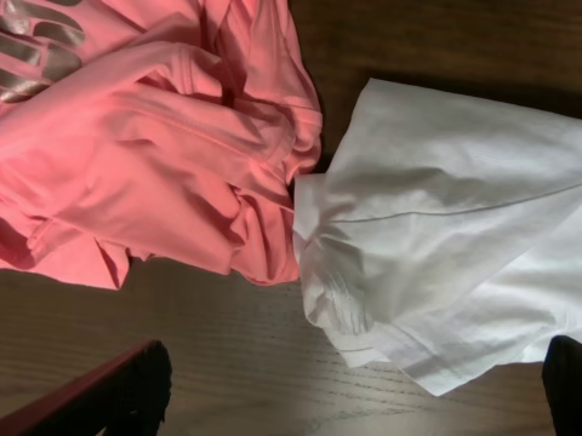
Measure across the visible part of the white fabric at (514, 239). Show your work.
Actual span ≈ 15.7 cm
Endpoints: (514, 105), (514, 361)
Span in pixels = 361 - 105 = 256 px
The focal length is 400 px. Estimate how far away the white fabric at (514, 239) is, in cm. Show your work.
Depth = focal length · actual span / span in pixels = 400 · 15.7 / 256 = 24.5 cm
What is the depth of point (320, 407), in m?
0.294
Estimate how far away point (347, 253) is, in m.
0.224
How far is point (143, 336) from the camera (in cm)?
28.5
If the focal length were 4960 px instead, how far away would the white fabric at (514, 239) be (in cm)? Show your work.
Depth = focal length · actual span / span in pixels = 4960 · 15.7 / 256 = 304.2 cm
